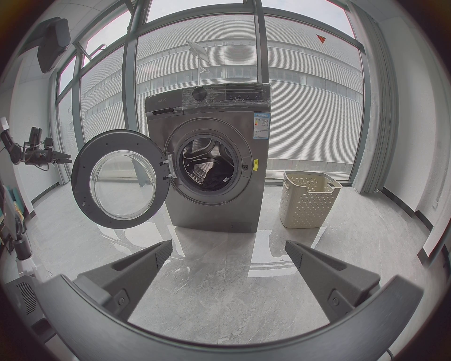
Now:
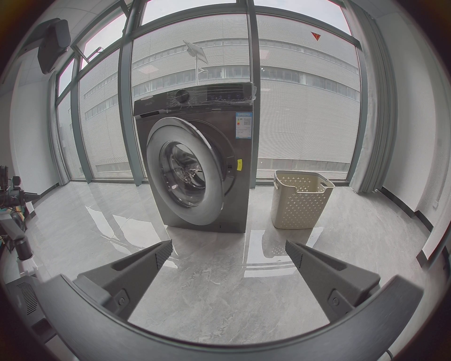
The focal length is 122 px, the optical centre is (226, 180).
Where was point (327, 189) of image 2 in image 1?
[335, 189]
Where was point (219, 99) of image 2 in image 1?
[237, 99]
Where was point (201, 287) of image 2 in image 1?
[216, 288]
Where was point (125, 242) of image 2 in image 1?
[129, 243]
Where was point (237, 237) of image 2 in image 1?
[249, 237]
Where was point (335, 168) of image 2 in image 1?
[335, 168]
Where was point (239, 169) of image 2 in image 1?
[255, 169]
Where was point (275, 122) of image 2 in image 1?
[282, 123]
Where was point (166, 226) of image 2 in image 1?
[175, 227]
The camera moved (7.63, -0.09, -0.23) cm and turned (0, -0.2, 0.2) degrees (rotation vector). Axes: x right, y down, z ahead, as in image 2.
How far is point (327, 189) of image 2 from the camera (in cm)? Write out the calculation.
Match in image 1: (335, 189)
Lens distortion: too large to triangulate
Depth by eye ~ 59.8 cm
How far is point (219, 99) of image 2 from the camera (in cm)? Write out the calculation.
Match in image 1: (237, 99)
Lens distortion: too large to triangulate
Depth by eye ~ 43.4 cm
